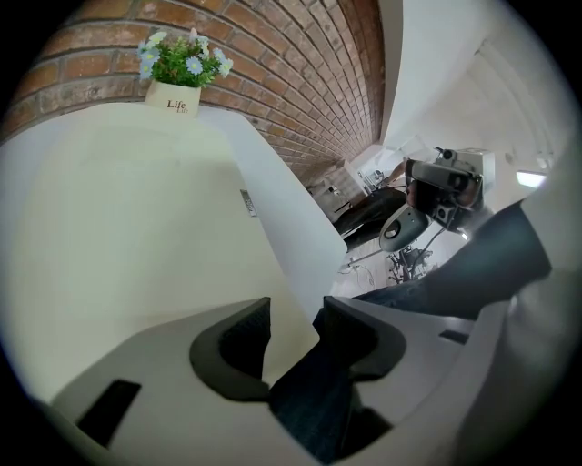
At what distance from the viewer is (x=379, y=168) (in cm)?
286.9

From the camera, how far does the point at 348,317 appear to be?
64mm

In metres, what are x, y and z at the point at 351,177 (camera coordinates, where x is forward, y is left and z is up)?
(1.236, -0.547, 0.542)

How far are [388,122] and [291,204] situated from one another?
1.66 metres

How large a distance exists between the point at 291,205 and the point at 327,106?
2.559ft

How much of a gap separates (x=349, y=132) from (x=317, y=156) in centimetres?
41.9

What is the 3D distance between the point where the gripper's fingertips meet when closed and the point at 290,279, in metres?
0.11

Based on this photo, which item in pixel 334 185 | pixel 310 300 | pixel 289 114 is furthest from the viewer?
pixel 334 185

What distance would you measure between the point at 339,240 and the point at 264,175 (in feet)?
0.86

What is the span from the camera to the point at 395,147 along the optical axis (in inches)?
85.22

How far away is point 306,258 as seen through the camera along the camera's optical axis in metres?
0.26

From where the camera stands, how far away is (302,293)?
0.700 ft

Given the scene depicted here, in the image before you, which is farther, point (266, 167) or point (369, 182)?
point (369, 182)

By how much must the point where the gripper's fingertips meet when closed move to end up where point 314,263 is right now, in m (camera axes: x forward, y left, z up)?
(0.156, -0.029, -0.009)

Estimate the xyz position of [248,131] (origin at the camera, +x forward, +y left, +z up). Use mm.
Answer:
(361, 147, 317)

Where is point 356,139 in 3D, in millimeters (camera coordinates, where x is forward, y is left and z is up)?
(1437, -765, 1157)

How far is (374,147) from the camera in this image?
2067mm

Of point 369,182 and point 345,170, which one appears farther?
point 369,182

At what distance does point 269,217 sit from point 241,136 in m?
0.27

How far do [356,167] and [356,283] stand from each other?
2.10 meters

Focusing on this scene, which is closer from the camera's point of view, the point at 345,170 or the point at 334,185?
the point at 345,170

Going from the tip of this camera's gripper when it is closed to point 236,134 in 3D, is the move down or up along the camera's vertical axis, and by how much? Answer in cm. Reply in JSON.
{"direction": "up", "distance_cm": 32.1}

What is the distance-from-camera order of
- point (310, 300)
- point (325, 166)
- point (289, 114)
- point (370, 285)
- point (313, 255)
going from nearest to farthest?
1. point (310, 300)
2. point (313, 255)
3. point (289, 114)
4. point (325, 166)
5. point (370, 285)

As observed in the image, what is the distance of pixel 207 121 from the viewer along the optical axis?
25.7 centimetres

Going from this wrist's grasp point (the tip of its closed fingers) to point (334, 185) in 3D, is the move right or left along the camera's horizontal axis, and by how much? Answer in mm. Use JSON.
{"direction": "right", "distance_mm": 391}

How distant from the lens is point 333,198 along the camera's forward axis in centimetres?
256.8

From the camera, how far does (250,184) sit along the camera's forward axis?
256 millimetres
